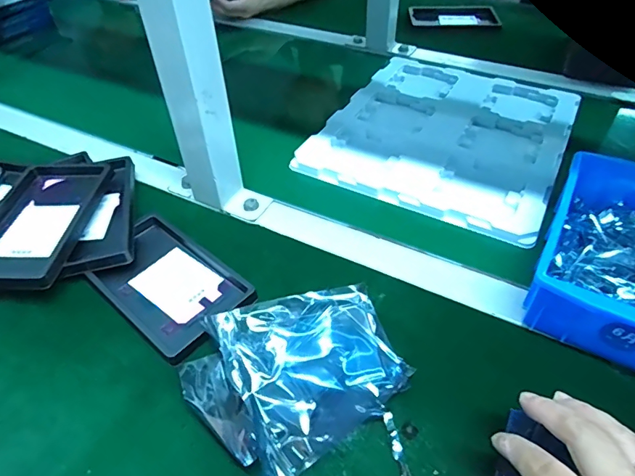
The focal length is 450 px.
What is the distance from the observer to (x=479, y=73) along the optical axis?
0.700 m

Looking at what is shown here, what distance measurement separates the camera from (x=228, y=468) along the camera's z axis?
11.64 inches

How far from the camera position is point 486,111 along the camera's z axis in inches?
24.21

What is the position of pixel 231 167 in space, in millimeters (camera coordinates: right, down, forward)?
(-89, -74, 468)

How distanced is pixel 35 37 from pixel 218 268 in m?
0.781

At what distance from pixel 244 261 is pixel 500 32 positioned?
71.7 cm

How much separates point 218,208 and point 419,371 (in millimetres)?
266

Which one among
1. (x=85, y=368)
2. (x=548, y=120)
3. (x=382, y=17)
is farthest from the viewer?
(x=382, y=17)

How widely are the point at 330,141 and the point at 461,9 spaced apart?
1.807 feet

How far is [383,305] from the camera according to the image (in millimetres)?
393

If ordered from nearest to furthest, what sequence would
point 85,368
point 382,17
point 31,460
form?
point 31,460 < point 85,368 < point 382,17

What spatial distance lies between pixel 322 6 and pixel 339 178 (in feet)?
2.033

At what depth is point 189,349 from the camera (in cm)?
35.0

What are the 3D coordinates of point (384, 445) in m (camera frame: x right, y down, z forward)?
(0.045, 0.141, 0.304)

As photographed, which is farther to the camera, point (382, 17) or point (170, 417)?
point (382, 17)

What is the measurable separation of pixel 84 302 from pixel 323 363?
8.72 inches

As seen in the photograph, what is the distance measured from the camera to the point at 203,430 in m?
0.311

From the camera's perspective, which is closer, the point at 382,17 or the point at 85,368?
the point at 85,368

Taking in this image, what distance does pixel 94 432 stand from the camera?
31.4 cm

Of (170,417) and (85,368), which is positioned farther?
(85,368)

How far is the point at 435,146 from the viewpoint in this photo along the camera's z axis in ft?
1.810

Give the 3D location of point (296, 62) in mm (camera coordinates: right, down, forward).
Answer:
(-64, -535, 1369)

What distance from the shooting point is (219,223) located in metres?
0.473
